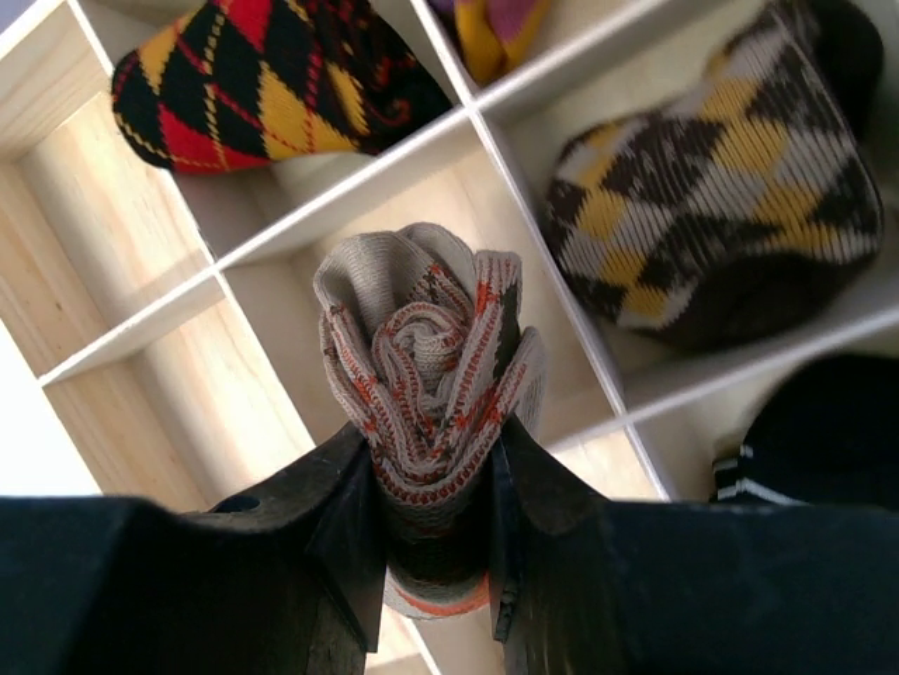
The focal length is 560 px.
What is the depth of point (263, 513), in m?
0.07
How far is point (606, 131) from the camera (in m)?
0.17
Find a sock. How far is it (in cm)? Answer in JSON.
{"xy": [250, 83], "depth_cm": 16.9}
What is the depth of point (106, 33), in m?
0.20
